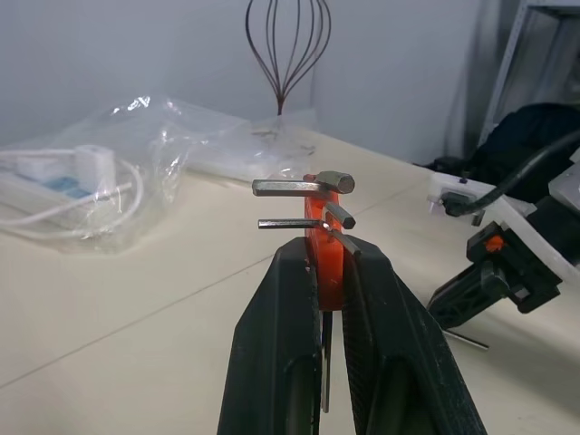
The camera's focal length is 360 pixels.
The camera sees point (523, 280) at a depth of 23 cm.
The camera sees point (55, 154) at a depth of 44 cm.
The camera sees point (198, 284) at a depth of 35 cm.
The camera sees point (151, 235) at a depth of 41 cm.
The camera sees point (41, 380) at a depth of 25 cm.
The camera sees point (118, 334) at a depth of 29 cm.
